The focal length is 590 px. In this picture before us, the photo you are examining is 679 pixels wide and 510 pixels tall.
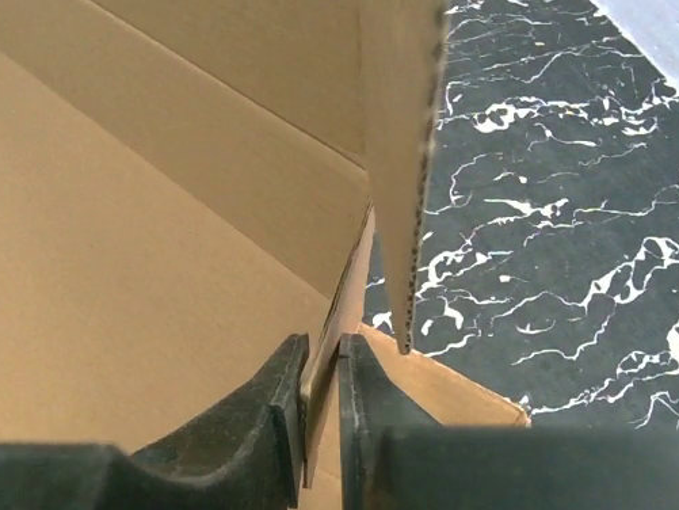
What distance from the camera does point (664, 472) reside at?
32 millimetres

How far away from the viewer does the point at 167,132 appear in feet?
0.690

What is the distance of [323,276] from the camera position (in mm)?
186

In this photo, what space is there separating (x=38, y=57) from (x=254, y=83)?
0.118 meters

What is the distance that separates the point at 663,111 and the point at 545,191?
0.513 feet

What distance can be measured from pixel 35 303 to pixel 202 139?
0.113 meters

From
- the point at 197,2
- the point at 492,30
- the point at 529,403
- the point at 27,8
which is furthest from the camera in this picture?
the point at 492,30

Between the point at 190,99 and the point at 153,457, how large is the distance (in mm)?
148

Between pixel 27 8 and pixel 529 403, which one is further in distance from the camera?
pixel 529 403

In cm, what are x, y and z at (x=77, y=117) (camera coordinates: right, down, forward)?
(-10.5, -5.5, 23.9)

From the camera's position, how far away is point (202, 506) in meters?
0.053

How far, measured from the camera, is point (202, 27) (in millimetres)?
184

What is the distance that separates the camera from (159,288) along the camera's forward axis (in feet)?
0.717

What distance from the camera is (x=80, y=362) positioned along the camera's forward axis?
237mm

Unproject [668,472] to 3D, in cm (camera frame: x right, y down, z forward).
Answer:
(1.8, 1.2, 3.2)

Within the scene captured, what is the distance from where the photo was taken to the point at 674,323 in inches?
15.31

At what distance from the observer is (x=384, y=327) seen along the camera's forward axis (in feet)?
1.166

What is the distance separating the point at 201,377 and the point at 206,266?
40 mm

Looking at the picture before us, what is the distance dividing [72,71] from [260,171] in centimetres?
9.9

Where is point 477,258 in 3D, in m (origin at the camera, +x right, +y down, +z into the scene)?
(0.095, 0.003, 0.401)

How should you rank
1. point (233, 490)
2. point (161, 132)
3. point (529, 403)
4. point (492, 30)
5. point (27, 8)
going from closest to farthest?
point (233, 490), point (161, 132), point (27, 8), point (529, 403), point (492, 30)

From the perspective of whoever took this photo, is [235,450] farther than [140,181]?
No

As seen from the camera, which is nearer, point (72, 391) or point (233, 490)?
point (233, 490)
